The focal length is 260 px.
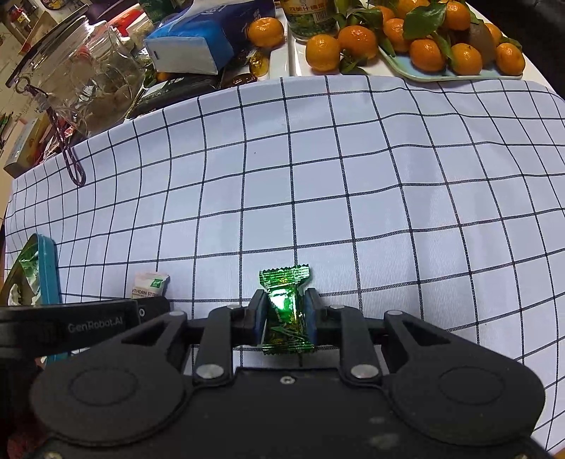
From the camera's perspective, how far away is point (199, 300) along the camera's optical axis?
7.47 inches

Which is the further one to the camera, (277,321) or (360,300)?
(360,300)

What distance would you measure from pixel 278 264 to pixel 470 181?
16.5 cm

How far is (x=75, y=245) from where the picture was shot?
0.833ft

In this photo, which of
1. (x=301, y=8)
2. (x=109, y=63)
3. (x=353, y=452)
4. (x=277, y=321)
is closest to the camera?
(x=353, y=452)

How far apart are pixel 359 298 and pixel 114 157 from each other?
296mm

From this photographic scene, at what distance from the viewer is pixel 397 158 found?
0.19 metres

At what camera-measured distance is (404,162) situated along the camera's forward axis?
188mm

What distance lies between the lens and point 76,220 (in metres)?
0.27

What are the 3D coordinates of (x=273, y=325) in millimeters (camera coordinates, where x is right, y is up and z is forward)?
(-8, -49, 133)

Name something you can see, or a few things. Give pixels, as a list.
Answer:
- glass jar (84, 74)

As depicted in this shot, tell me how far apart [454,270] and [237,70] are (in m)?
0.30

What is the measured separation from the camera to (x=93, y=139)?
9.49 inches

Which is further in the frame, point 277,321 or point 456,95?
point 456,95

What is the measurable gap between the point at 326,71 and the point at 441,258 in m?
0.22

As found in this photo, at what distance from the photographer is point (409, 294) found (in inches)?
6.14

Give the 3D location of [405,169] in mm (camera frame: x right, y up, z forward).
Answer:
(89, 48, 185)

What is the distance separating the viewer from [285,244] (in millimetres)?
190
